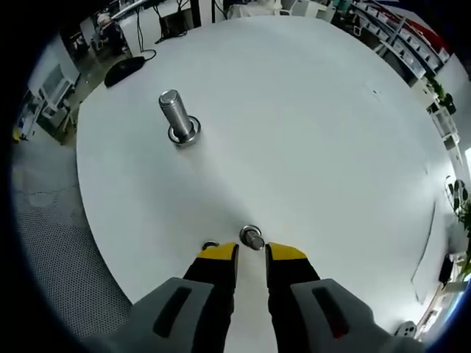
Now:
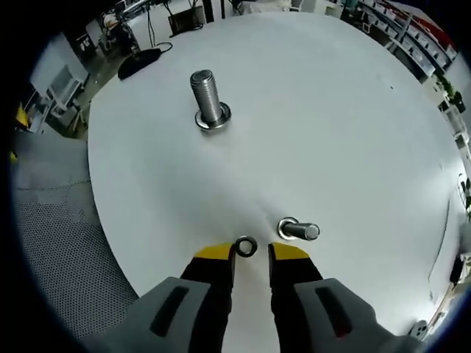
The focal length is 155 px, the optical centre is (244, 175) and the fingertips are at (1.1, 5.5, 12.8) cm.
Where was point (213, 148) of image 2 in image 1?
[185, 160]
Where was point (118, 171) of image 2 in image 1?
[104, 178]
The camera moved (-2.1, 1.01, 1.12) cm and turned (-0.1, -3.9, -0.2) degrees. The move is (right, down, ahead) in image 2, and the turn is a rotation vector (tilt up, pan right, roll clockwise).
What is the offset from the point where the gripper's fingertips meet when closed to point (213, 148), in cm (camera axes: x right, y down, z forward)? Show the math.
Same point in image 1: (185, 160)
Lens distortion: too large to triangulate
Estimated depth ≈ 14.9 cm
Right of the camera ≈ -3.1 cm
Down from the camera ≈ -2.7 cm
Offset = (right, down, depth) - fingertips = (-3.1, -2.7, 14.9) - (1.1, 5.5, 12.8) = (-4.2, -8.2, 2.1) cm
Between the fingers? no
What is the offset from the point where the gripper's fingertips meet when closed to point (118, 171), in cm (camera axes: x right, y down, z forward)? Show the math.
Same point in image 1: (104, 178)
Lens distortion: too large to triangulate
Estimated depth ≈ 14.6 cm
Right of the camera ≈ -15.7 cm
Down from the camera ≈ -0.5 cm
Offset = (right, down, depth) - fingertips = (-15.7, -0.5, 14.6) - (1.1, 5.5, 12.8) = (-16.8, -6.0, 1.8) cm
Between the fingers? no
